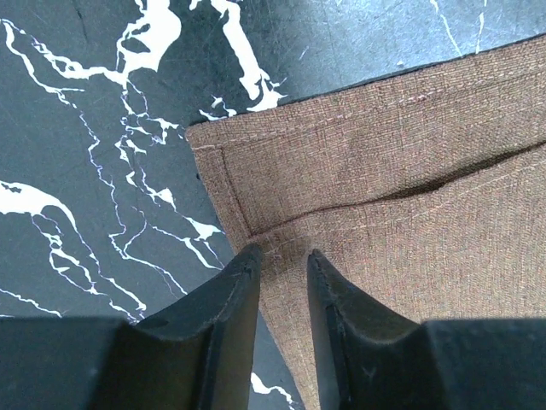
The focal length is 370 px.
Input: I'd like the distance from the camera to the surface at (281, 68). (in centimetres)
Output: The depth is 12.0 cm.
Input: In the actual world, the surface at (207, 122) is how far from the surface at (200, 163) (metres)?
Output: ~0.015 m
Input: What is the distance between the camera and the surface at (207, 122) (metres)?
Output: 0.128 m from the camera.
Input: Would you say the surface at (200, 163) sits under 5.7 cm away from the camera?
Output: no
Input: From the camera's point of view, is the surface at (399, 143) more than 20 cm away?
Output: no
